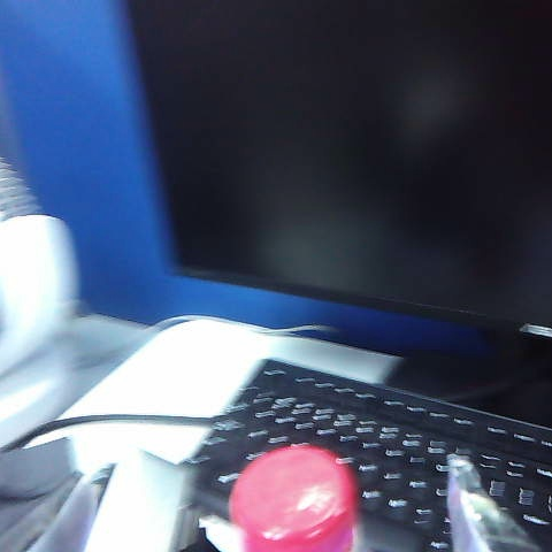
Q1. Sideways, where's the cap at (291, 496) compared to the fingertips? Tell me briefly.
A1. Estimate: 1 millimeter right.

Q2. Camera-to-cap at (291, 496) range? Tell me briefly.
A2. Maybe 144 millimeters.

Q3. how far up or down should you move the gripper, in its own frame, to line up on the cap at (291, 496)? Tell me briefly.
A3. A correction of 45 millimeters down.

